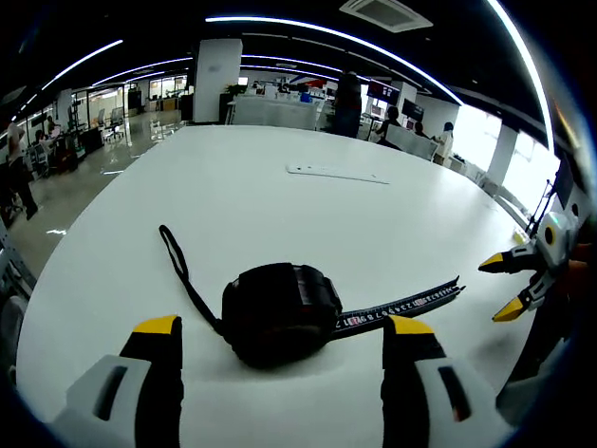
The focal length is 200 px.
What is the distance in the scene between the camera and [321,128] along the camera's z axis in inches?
130.14

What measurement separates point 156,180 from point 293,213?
0.306 meters

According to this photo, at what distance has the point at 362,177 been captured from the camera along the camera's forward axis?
524mm

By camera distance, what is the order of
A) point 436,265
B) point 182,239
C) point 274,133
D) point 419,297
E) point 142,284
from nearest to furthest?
point 142,284, point 419,297, point 182,239, point 436,265, point 274,133

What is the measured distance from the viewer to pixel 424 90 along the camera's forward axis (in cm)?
466.5

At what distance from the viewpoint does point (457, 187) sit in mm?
816

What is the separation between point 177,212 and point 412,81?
725.0 cm

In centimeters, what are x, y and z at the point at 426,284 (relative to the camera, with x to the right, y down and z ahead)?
(18.8, 8.6, 24.2)

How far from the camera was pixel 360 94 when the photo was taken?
2378 millimetres

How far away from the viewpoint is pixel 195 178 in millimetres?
372

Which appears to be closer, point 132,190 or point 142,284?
point 142,284

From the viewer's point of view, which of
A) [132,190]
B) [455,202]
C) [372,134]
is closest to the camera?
[132,190]

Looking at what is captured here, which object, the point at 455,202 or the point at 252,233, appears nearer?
the point at 252,233

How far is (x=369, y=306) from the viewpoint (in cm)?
20.4

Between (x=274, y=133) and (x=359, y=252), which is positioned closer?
(x=359, y=252)

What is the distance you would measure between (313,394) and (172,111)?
6.214m

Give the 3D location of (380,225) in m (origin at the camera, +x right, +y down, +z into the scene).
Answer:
(0.148, 0.002, 0.344)

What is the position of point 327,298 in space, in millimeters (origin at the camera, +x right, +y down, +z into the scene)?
(19, 46, 119)

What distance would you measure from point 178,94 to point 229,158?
6056 mm

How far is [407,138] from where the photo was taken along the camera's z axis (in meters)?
1.583

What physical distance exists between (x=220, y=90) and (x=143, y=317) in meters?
5.386

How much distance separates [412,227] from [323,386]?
34.2 cm

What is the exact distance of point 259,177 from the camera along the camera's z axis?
0.412 m
